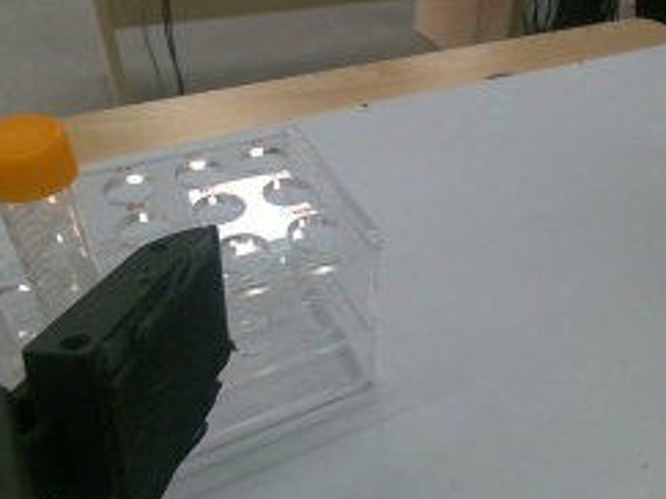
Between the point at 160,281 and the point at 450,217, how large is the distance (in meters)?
0.248

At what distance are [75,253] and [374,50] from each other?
215.9 centimetres

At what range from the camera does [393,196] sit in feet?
1.077

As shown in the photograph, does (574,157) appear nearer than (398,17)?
Yes

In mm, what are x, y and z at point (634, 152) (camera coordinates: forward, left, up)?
(364, -194, 63)

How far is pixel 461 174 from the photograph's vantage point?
345 mm

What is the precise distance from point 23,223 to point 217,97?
0.333 m

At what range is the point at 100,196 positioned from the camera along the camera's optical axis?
0.209 m

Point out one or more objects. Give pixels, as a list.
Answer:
- clear rack (286, 261)

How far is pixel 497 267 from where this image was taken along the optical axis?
0.283 metres

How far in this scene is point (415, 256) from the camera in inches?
11.41

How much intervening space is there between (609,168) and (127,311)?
0.342 metres

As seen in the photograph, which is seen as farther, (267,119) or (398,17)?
(398,17)

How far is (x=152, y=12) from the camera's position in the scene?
142.4 centimetres

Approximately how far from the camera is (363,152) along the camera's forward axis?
36.2cm

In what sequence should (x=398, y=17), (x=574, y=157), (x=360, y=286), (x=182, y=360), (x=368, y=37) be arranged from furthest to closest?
(x=398, y=17), (x=368, y=37), (x=574, y=157), (x=360, y=286), (x=182, y=360)

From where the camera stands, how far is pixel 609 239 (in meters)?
0.298

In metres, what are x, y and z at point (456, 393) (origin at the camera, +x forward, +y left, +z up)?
(0.229, -0.048, -0.056)
